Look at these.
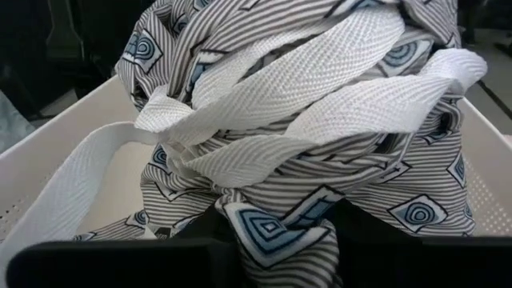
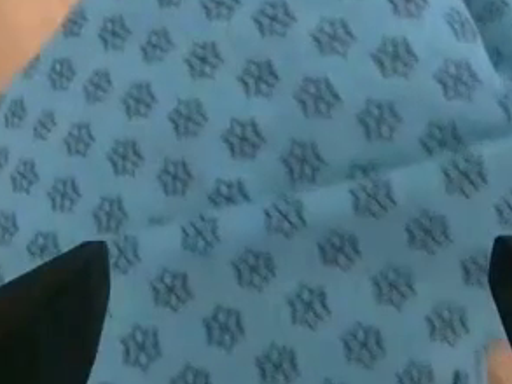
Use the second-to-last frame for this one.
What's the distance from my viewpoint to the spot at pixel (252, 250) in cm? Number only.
7.0

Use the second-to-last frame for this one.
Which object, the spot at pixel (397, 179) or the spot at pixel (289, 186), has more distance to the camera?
spot at pixel (397, 179)

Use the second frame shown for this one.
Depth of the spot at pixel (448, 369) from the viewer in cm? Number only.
14.7

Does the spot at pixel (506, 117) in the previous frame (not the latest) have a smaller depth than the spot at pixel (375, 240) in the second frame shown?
no

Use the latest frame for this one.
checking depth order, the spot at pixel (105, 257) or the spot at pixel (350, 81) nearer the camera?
spot at pixel (105, 257)

